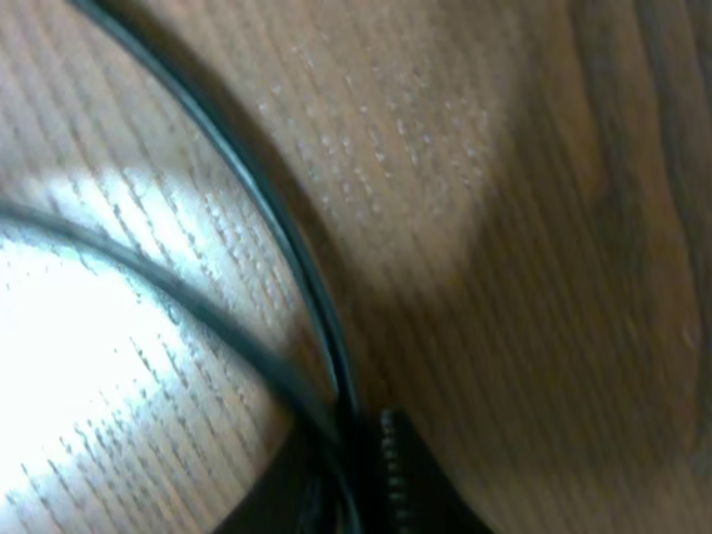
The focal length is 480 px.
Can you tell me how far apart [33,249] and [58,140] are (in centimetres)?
2.1

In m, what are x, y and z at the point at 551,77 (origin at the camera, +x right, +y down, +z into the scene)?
(0.036, -0.035, 0.089)

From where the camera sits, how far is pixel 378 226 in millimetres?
91

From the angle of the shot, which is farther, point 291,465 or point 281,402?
point 281,402

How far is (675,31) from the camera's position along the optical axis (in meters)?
0.089

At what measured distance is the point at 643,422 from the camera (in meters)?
0.103

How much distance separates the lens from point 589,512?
10.6cm

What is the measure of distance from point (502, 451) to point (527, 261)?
0.041 meters

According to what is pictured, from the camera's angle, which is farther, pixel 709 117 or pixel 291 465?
pixel 709 117

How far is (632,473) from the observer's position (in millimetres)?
105

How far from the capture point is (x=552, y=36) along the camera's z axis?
0.287ft

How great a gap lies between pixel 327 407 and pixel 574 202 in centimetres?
6.3

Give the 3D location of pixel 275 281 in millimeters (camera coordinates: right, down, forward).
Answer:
(-16, 3, 92)

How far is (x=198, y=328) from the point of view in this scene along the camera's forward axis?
0.305 ft

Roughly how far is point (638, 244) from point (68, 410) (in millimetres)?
118

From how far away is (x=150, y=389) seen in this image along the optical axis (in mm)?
94

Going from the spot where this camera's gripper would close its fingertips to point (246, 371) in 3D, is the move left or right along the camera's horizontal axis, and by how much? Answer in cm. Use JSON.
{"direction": "left", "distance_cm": 2.0}

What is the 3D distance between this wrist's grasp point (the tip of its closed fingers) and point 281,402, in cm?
1.5

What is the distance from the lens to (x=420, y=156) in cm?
8.9

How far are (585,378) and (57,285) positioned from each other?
0.349 ft

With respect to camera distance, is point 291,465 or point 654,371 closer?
point 291,465

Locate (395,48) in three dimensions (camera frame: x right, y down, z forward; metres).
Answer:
(0.007, -0.039, 0.086)

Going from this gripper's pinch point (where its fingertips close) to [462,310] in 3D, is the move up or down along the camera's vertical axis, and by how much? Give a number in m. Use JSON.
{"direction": "up", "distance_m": 0.025}

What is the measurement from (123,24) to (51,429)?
7.8cm

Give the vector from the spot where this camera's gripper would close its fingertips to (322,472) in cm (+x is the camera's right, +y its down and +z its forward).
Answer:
(-0.5, 0.7, 0.1)
